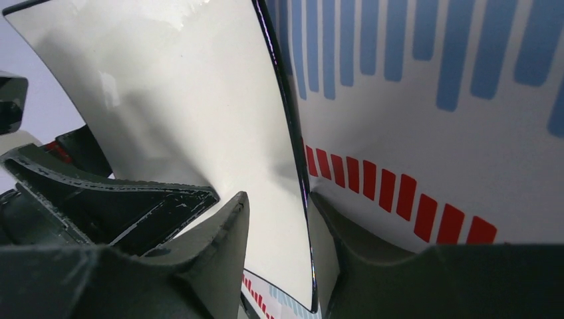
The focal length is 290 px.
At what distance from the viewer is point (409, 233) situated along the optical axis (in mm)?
102

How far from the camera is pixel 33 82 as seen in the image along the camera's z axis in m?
0.609

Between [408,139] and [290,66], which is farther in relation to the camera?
[290,66]

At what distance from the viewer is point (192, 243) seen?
0.262 feet

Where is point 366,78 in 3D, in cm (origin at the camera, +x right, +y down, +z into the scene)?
(2.6, -2.6, 8.9)

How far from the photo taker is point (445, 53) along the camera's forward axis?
68 millimetres

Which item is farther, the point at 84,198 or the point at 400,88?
the point at 84,198

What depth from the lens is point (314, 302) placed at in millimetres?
204

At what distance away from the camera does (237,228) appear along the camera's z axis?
10.6cm

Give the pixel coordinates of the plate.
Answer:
[165,100]

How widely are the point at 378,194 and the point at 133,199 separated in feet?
0.543

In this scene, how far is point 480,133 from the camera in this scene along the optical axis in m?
0.068

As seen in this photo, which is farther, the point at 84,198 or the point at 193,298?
the point at 84,198

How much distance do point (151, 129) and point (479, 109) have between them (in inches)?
8.45

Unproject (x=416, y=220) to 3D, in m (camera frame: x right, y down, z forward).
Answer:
(0.045, 0.020, 0.097)

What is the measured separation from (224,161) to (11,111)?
0.551 feet

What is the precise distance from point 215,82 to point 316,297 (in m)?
0.155

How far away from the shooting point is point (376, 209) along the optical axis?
0.367 ft
